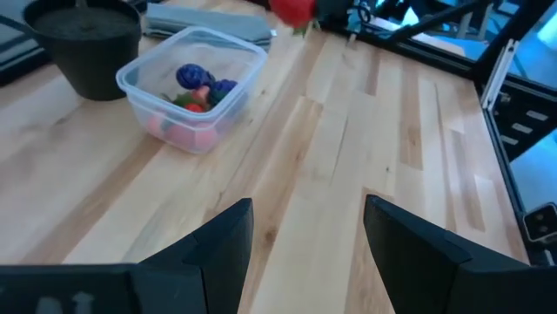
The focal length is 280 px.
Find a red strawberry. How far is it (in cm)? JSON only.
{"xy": [298, 17], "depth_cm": 17.7}
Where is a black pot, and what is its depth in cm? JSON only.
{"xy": [90, 59], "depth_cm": 32.8}
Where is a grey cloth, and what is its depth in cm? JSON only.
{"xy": [169, 18], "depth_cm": 51.3}
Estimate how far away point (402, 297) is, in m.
0.079
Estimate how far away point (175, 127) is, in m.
0.316
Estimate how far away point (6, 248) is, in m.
0.252
